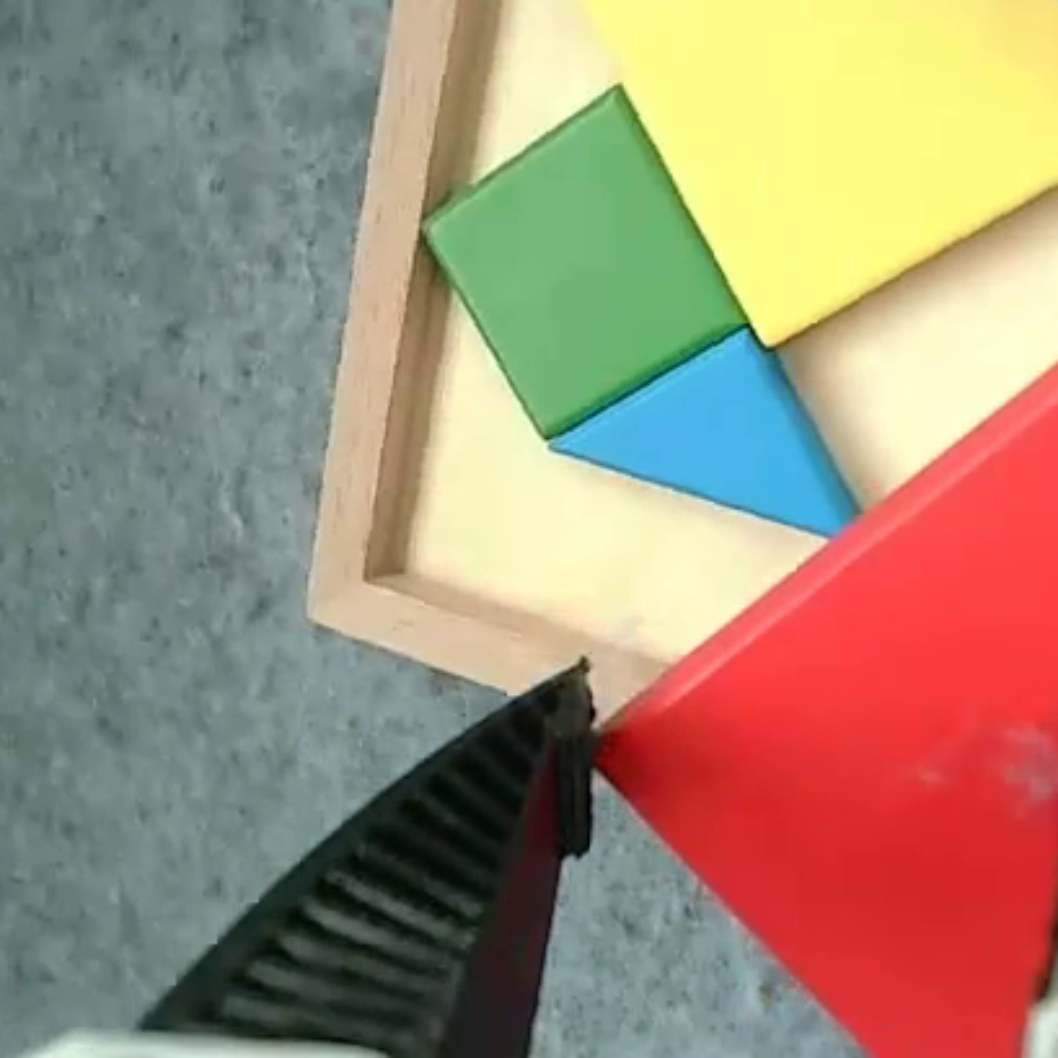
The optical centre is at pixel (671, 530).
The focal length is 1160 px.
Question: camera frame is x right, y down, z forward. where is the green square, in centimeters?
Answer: (-1.3, -3.8, 16.0)

